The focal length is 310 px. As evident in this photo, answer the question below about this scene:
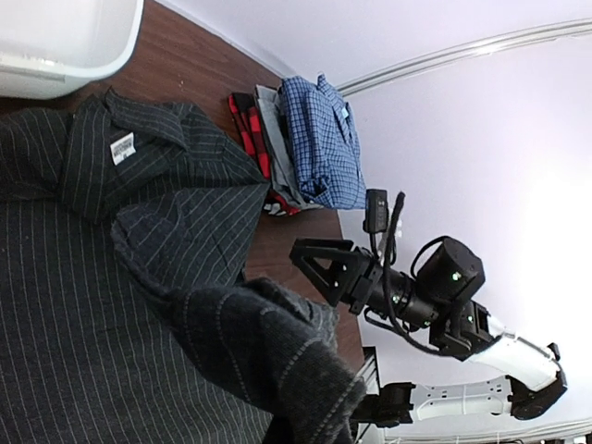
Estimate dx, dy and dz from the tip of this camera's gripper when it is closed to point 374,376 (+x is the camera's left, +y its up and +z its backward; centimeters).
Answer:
(-18.9, -33.7, -67.0)

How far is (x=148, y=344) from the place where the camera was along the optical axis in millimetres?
264

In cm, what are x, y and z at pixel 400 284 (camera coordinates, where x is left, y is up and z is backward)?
(-11.8, -6.4, -36.1)

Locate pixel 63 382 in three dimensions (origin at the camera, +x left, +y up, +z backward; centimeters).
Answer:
(19.5, -12.3, -18.0)

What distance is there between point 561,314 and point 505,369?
14.58 inches

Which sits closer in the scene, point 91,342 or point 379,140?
point 91,342

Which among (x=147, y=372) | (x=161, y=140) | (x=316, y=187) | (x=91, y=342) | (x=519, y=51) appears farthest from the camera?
(x=519, y=51)

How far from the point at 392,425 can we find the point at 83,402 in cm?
53.1

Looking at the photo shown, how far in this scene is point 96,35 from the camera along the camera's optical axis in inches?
9.48

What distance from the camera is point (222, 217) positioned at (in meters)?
0.352

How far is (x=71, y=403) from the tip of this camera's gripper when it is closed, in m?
0.229

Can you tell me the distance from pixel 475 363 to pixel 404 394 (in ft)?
0.938

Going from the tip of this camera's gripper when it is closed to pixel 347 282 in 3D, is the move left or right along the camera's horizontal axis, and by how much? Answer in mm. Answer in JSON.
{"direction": "right", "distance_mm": 48}

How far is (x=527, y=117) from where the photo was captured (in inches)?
23.13

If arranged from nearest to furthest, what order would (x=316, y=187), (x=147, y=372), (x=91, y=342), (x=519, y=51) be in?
(x=91, y=342), (x=147, y=372), (x=316, y=187), (x=519, y=51)

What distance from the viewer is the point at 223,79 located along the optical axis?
46.2 cm

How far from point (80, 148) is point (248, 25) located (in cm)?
43.9

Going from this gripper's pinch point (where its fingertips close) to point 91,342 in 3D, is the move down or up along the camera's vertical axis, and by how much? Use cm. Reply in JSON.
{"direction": "down", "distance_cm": 4.3}

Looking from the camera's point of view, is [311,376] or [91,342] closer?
[311,376]

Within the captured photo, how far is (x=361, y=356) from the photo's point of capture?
0.718 metres

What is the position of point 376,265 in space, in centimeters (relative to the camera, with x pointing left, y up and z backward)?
(-8.1, -3.8, -34.2)

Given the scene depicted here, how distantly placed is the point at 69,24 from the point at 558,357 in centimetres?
82.4

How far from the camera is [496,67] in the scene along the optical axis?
2.019 ft

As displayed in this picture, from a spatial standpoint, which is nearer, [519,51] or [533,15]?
[533,15]

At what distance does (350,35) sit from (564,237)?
2.218 feet

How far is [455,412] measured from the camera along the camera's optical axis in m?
0.459

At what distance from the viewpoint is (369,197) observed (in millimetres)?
360
